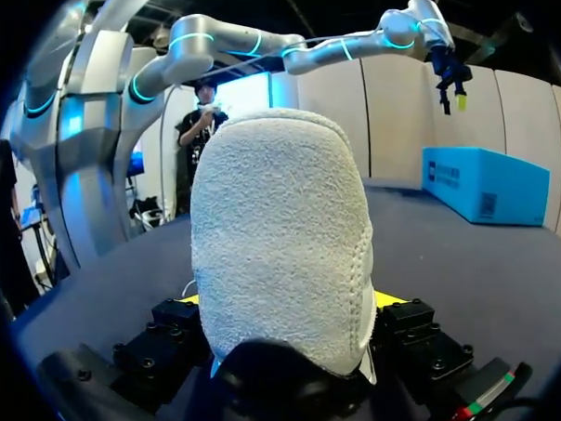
The point at (179,321) sits 6.7 cm from the camera.
Looking through the camera, the point at (343,68) is about 133.3 cm away.
The point at (176,273) lies at roughly 19.8 cm from the camera.
